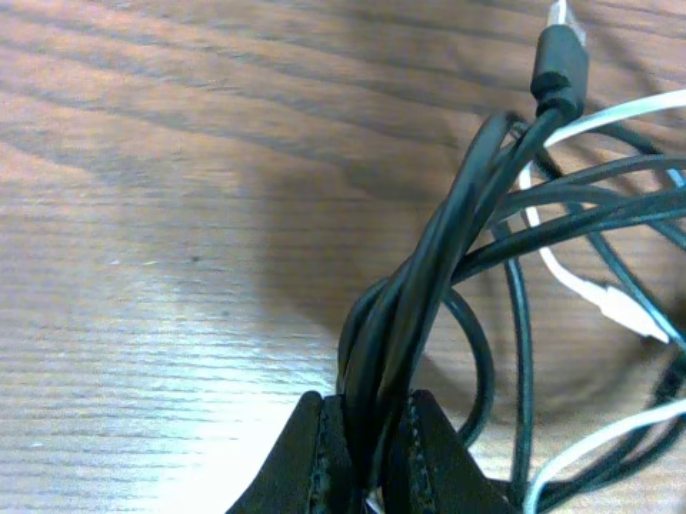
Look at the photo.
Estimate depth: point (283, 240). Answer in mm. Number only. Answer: 158
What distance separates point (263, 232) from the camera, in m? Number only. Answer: 0.157
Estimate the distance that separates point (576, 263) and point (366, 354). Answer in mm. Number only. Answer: 113
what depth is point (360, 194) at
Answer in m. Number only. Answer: 0.160
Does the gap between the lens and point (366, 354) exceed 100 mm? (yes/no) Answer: no
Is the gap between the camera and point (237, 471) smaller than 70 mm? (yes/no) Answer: no
